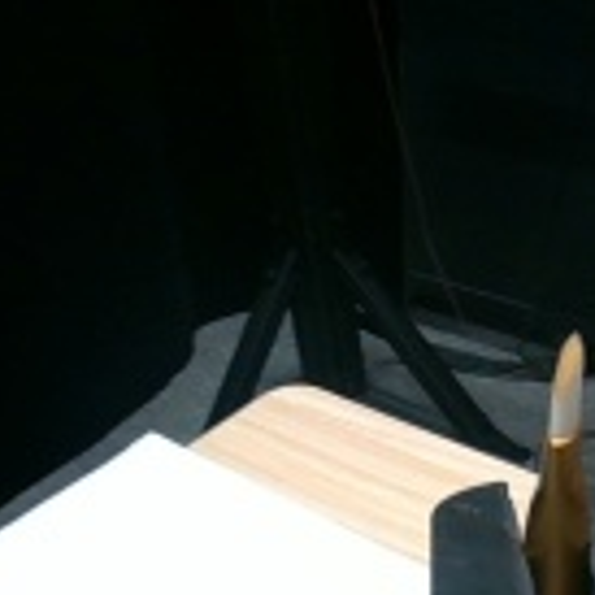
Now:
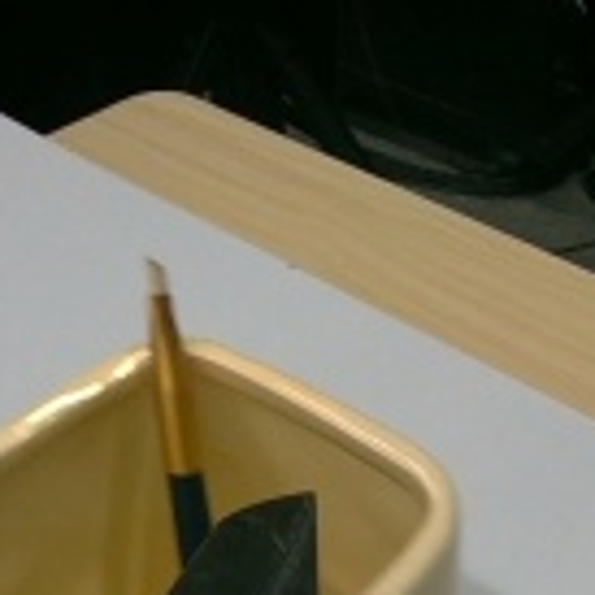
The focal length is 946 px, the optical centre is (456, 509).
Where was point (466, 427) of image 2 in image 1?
out of view
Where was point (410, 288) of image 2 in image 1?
hidden
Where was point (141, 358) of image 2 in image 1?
out of view
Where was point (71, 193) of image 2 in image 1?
[229, 511]
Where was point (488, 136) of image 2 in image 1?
[551, 325]
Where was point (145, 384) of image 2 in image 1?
out of view
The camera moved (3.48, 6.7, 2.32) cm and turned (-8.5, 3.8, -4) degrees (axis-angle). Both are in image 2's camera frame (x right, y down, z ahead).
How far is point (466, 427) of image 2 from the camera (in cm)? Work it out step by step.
Match in image 1: out of view, so can't triangulate
Depth ≈ 33.3 cm
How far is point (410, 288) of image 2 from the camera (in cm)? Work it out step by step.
Match in image 1: hidden, so can't triangulate
Depth ≈ 41.9 cm
